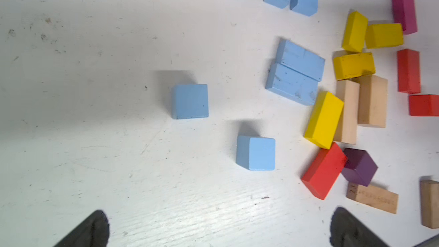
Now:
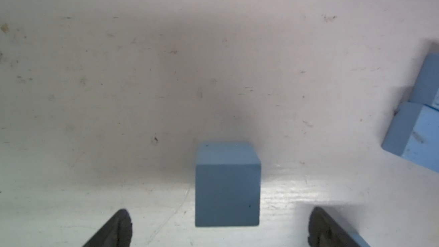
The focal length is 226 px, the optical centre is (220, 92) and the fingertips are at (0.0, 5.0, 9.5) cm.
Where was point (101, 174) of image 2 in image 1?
[110, 110]
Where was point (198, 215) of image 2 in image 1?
[178, 113]
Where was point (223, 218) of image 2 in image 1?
[190, 113]
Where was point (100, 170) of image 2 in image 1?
[110, 107]
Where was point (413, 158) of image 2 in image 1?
[277, 88]
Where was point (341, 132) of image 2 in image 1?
[245, 81]
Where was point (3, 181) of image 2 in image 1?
[39, 118]
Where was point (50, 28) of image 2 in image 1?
[78, 22]
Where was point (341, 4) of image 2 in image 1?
[238, 18]
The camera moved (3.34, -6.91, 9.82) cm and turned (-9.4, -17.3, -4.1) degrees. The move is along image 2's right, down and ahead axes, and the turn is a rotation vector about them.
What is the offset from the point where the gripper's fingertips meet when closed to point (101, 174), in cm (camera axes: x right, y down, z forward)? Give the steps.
Match in image 1: (110, 110)
Lens distortion: small
Corrected for the turn = (110, 110) rotated by (9.4, 17.3, 4.1) degrees = (186, 68)
Disparity in y = 68 - 174 = -106 px
Pixels from centre = 68 - 92 = -24 px
Depth = (focal length * move down - pixels from centre * move ahead) / disparity = (226 * (-6.91) - (-24) * 9.82) / (-106) = (-1561.66 - (-235.68)) / (-106) = -1325.98 / (-106) = 12.5 cm
Right of the camera ≈ -6.6 cm
Down from the camera ≈ 4.2 cm
Offset = (right, down, depth) - fingertips = (-6.6, 4.2, 12.5) - (0.0, 5.0, 9.5) = (-6.6, -0.8, 3.0) cm
Would closing now pinch that exact spot? no
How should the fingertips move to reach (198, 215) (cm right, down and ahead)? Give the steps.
Match in image 1: (178, 113)
Lens distortion: small
Corrected for the turn = (178, 113) rotated by (9.4, 17.3, 4.1) degrees = (247, 75)
Disparity in y = 75 - 215 = -140 px
Pixels from centre = 75 - 92 = -17 px
Depth = (focal length * move down - pixels from centre * move ahead) / disparity = (226 * (-6.91) - (-17) * 9.82) / (-140) = (-1561.66 - (-166.94)) / (-140) = -1394.72 / (-140) = 10.0 cm
Right of the camera ≈ -1.0 cm
Down from the camera ≈ 5.1 cm
Offset = (right, down, depth) - fingertips = (-1.0, 5.1, 10.0) - (0.0, 5.0, 9.5) = (-1.0, 0.1, 0.5) cm
Would closing now pinch that exact spot? yes
